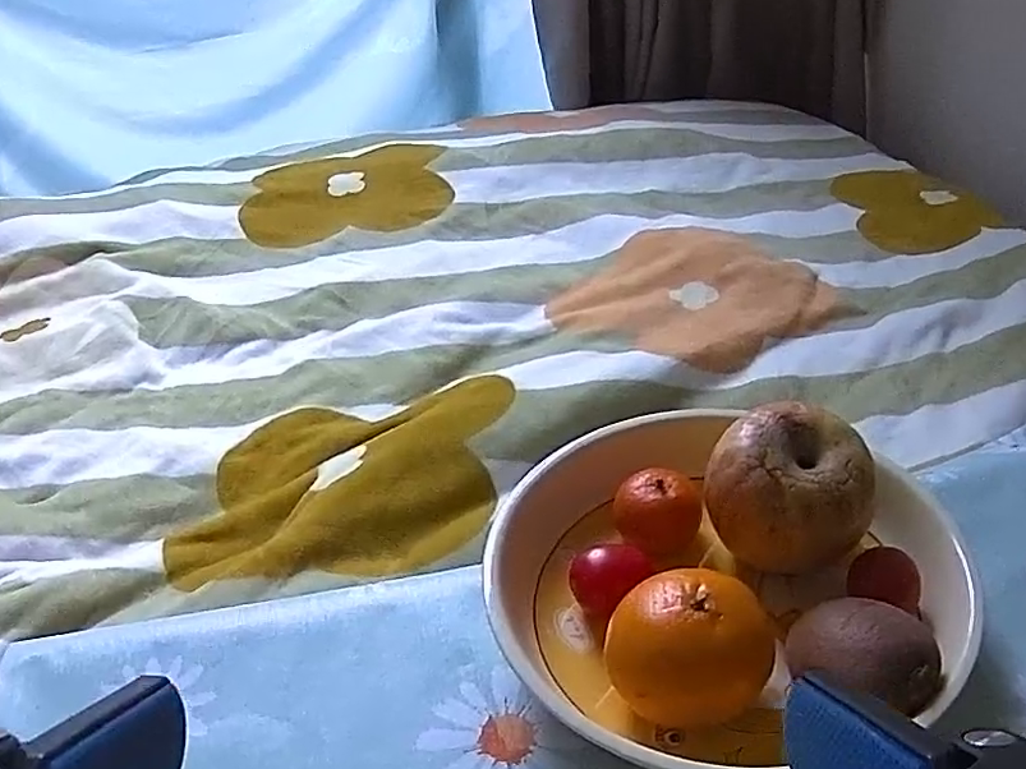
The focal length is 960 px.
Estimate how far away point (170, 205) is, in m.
1.13
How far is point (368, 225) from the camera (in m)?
1.07
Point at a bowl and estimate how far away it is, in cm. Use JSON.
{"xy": [558, 507], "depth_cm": 41.5}
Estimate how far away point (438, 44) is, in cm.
151.5
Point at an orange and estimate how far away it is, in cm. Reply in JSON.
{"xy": [686, 640], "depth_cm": 31.3}
